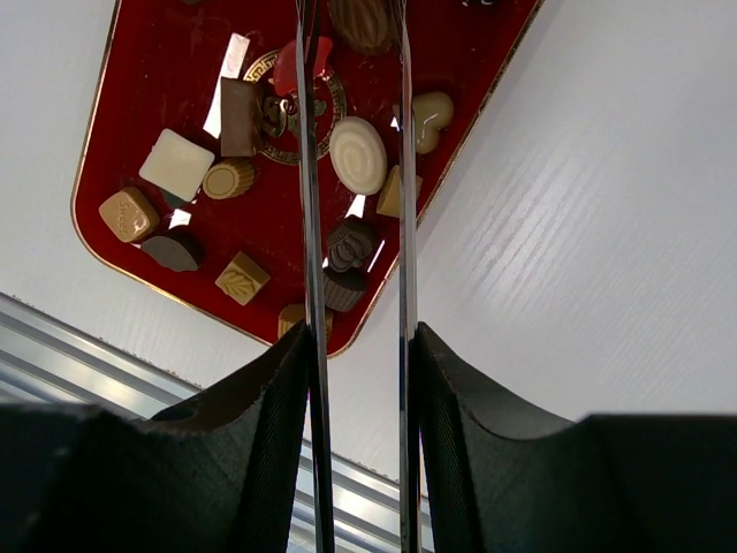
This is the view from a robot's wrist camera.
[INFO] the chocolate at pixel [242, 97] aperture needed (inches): 0.7
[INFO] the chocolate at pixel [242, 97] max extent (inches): 1.3
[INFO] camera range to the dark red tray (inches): 8.7
